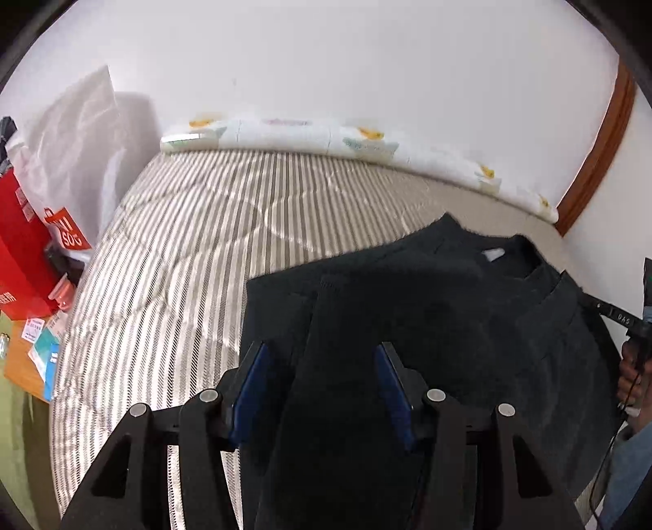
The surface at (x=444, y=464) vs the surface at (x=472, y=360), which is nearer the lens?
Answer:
The surface at (x=444, y=464).
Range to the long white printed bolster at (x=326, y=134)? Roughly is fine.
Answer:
29 centimeters.
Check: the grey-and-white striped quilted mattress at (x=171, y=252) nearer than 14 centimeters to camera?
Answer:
No.
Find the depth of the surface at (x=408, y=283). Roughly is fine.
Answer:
18 centimeters.
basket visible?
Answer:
No.
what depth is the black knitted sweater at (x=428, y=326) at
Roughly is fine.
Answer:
17 centimeters.
